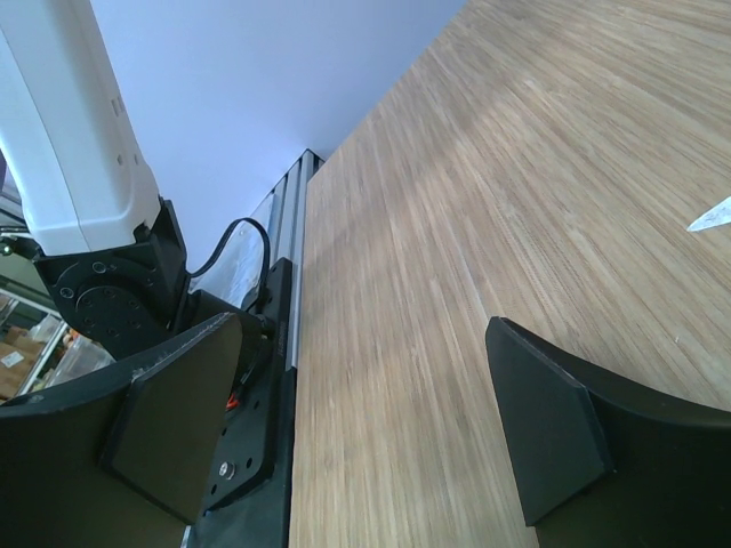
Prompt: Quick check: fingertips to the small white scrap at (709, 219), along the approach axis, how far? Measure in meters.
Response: 0.017

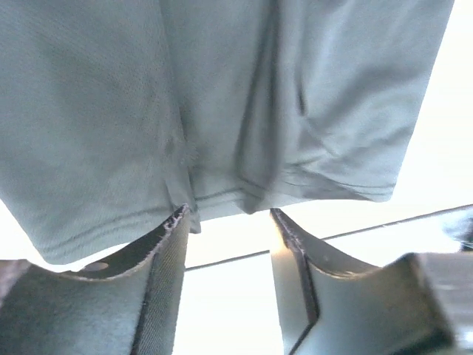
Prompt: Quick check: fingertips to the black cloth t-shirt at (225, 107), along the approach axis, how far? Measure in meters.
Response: 0.047

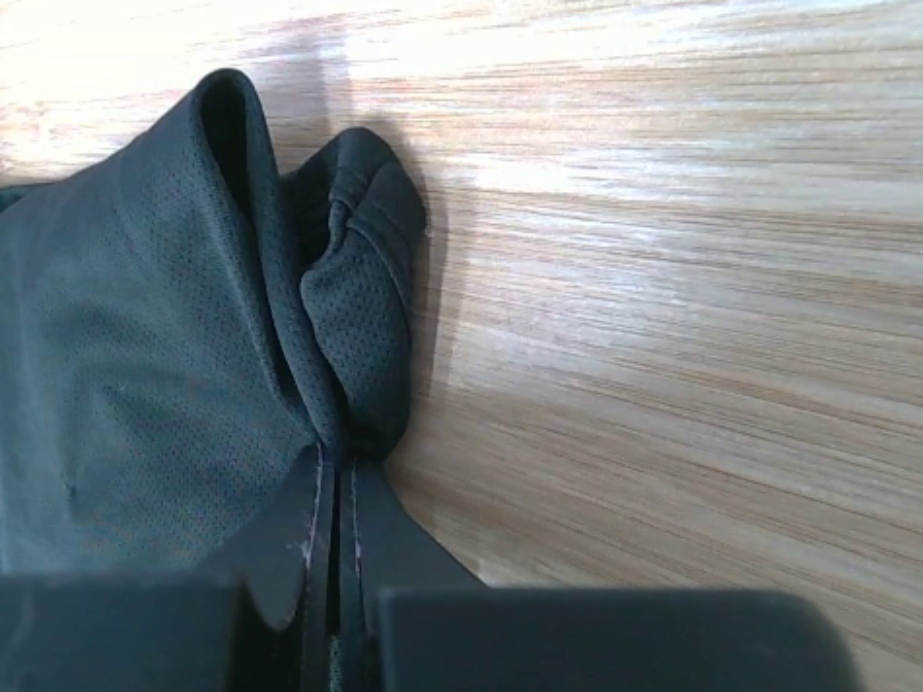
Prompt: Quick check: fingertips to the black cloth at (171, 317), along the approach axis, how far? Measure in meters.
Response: 0.030

